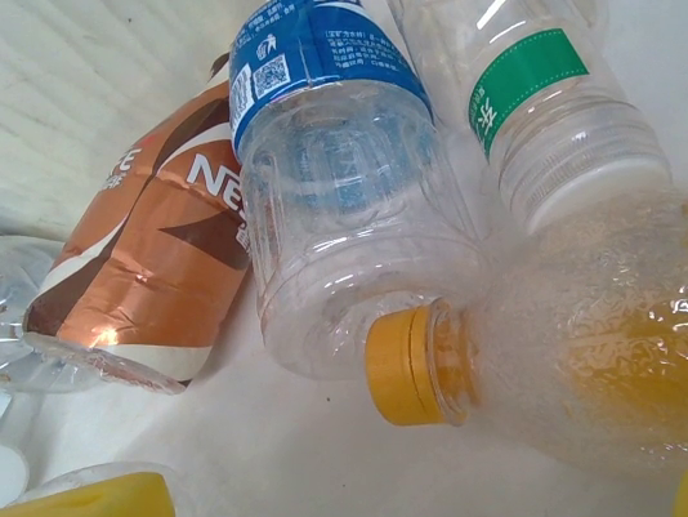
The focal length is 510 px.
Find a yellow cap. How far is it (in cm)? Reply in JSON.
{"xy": [402, 387], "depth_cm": 11.8}
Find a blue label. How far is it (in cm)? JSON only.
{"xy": [296, 44], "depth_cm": 15.3}
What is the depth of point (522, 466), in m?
0.142
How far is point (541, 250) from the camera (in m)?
0.115
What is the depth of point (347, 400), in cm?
17.2
